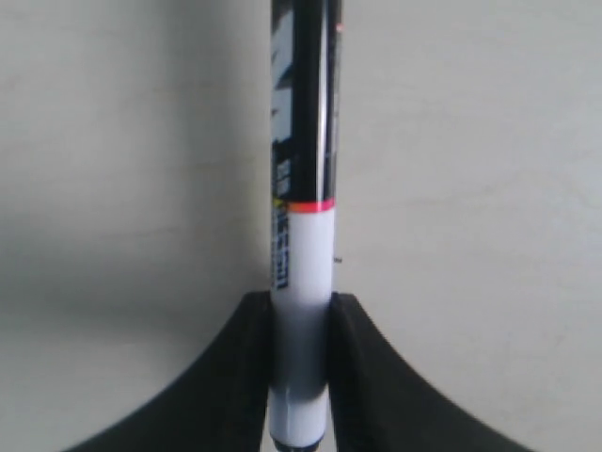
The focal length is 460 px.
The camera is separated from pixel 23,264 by 12.7 cm.
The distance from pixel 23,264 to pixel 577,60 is 15.3 cm.
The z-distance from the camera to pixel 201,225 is 12.5 cm.
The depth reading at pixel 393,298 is 13.1 cm.
